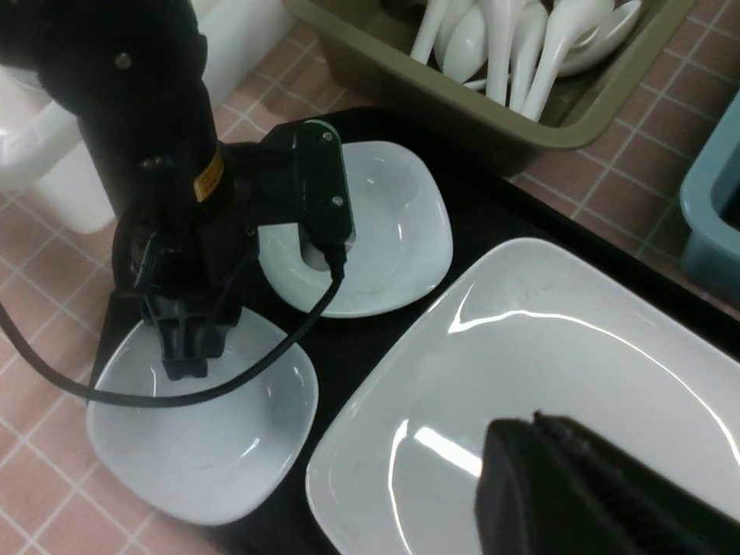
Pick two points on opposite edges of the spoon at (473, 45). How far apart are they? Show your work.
True size ≈ 2.8 cm
Edge pixels: (451, 37), (487, 50)
Size in the image = √((487 - 451)² + (50 - 37)²) = 38 px
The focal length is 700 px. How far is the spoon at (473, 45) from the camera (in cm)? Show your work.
Distance from the camera = focal length × true size / size in the image = 700 × 2.8 / 38 = 51.6 cm
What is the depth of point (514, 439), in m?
0.101
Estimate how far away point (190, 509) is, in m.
0.418
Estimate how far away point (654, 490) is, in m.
0.088
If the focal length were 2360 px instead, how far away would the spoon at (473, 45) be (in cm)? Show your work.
Distance from the camera = focal length × true size / size in the image = 2360 × 2.8 / 38 = 173.9 cm
